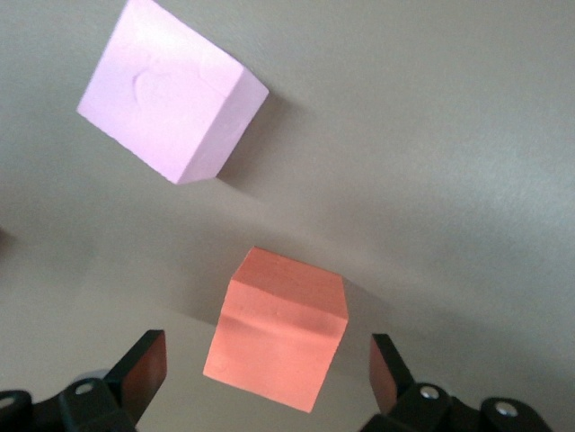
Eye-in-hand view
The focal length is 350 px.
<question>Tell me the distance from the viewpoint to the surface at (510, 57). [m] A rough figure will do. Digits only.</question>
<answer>0.19</answer>
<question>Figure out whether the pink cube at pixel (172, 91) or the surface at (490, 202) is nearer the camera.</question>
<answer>pink cube at pixel (172, 91)</answer>
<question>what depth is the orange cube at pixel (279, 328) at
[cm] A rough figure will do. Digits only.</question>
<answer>18</answer>
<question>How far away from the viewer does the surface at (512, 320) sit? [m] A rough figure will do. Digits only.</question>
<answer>0.22</answer>
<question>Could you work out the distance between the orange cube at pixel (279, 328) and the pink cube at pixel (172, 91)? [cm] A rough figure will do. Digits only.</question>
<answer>12</answer>
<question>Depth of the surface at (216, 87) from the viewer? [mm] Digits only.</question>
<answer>155</answer>
